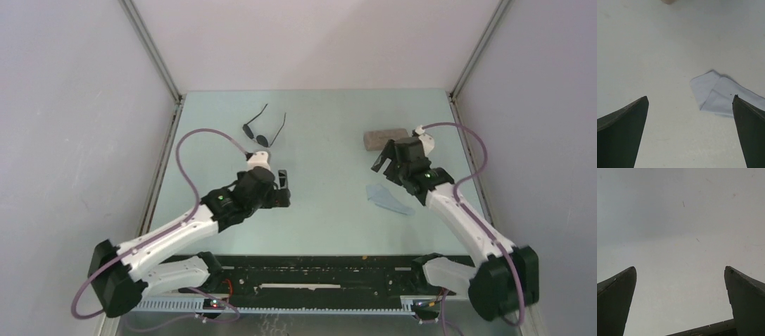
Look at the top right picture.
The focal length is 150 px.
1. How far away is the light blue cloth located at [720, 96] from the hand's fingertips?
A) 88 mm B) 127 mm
B
